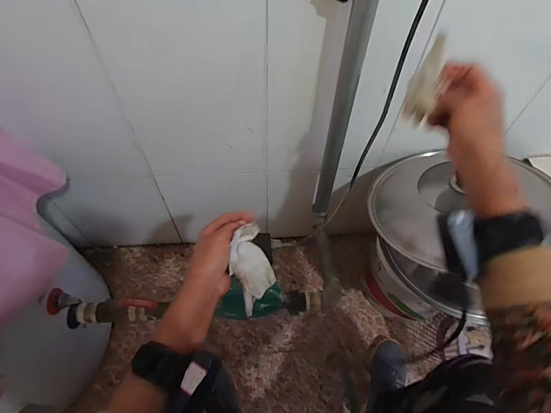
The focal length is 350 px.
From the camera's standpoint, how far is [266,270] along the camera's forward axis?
0.46 metres

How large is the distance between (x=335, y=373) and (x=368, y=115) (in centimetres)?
61.7

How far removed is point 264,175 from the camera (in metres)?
0.80

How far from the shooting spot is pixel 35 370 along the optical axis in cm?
61.9

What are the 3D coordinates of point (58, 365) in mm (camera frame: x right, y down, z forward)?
(-414, 303, 672)

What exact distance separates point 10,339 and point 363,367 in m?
0.73

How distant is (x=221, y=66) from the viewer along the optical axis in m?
0.57

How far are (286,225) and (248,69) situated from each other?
0.54m

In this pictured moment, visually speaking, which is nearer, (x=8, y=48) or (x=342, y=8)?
(x=342, y=8)

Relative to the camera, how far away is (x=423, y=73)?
40.5cm

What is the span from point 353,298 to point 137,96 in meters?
0.72

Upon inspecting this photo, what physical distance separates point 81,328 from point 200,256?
0.46 meters

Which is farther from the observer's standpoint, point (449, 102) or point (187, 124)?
point (187, 124)

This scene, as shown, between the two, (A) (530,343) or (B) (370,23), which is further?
(B) (370,23)

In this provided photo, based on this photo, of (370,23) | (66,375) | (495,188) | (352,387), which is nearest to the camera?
(495,188)

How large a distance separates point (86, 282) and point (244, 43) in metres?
0.67

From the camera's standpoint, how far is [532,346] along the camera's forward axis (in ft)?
0.99

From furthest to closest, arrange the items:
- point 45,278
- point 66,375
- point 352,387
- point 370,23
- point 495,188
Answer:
1. point 352,387
2. point 66,375
3. point 45,278
4. point 370,23
5. point 495,188

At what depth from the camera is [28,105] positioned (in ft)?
2.46

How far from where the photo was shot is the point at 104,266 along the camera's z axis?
97.7cm

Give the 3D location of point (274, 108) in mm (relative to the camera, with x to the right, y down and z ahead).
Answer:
(-1, -174, 621)

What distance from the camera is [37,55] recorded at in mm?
712

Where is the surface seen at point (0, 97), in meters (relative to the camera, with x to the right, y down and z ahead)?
(-0.532, -0.211, 0.689)
